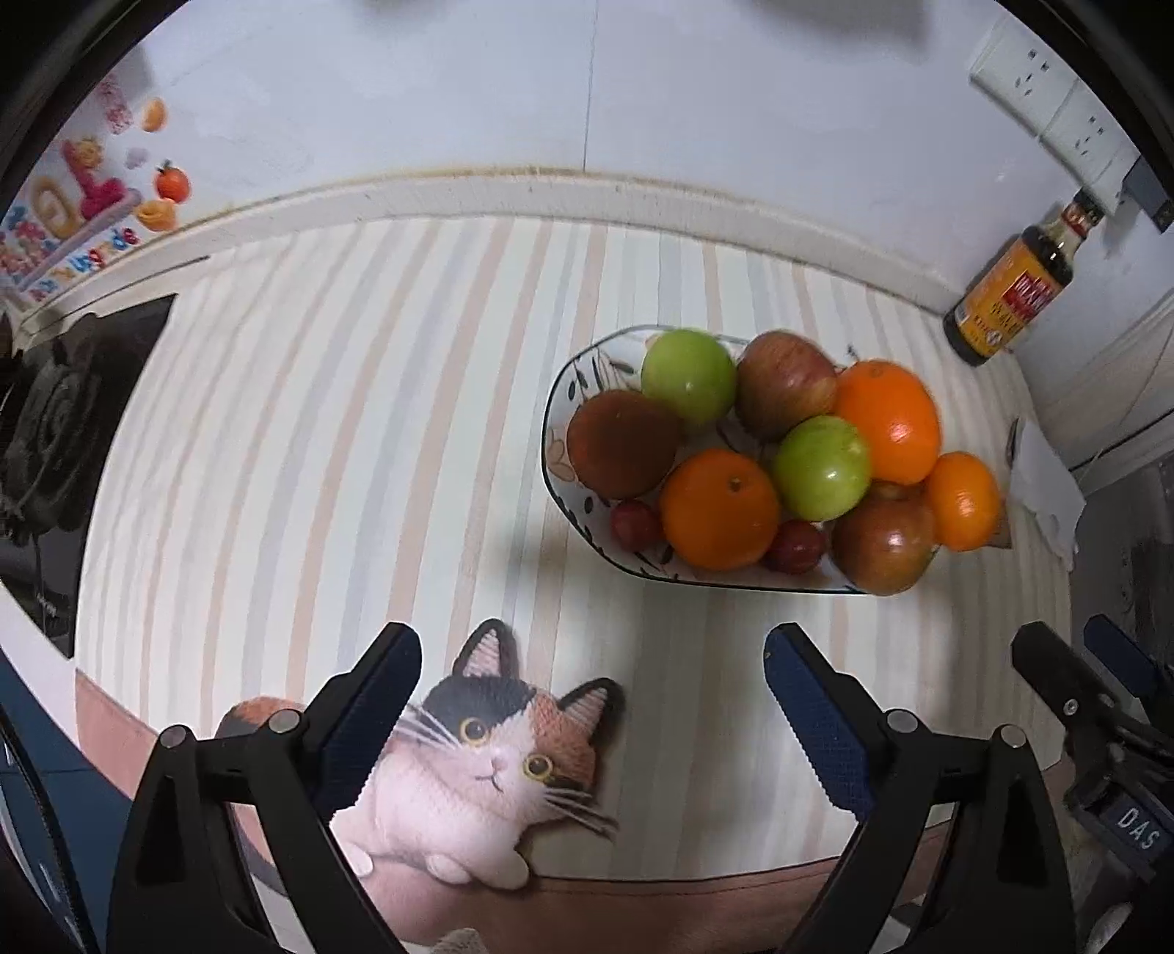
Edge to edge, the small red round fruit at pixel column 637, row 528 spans 2.4 cm.
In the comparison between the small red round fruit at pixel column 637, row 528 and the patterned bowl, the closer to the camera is the small red round fruit.
